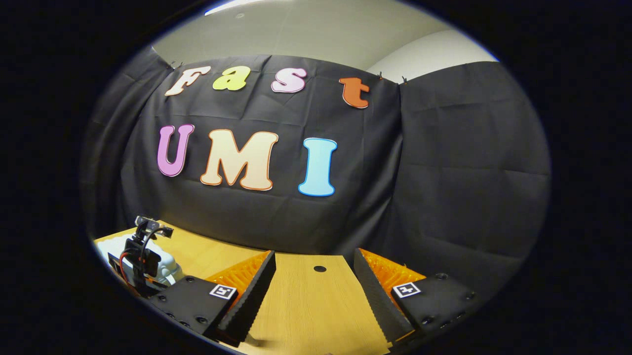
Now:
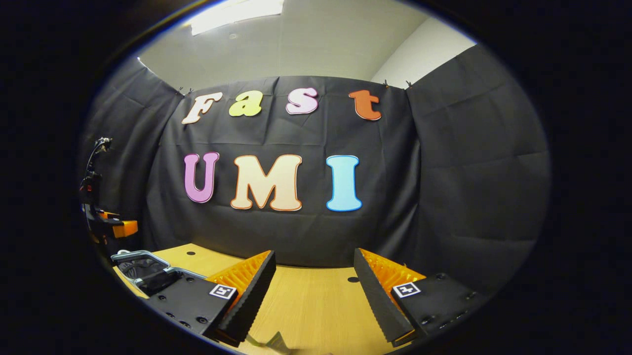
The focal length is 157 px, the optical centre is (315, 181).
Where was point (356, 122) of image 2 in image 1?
[341, 107]
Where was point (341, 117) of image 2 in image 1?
[326, 100]
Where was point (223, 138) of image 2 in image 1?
[201, 111]
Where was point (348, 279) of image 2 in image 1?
[314, 268]
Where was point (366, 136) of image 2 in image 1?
[348, 122]
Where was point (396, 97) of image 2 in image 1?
[388, 90]
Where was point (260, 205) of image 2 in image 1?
[230, 182]
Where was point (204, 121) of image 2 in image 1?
[186, 93]
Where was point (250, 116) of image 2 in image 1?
[233, 90]
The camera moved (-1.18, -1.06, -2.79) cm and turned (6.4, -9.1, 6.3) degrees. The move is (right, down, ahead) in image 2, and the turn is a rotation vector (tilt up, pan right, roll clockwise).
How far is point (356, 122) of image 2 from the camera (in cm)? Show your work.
Match in image 1: (341, 107)
Lens distortion: too large to triangulate
Estimated depth ≈ 83.0 cm
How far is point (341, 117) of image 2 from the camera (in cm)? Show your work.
Match in image 1: (326, 100)
Lens distortion: too large to triangulate
Estimated depth ≈ 82.9 cm
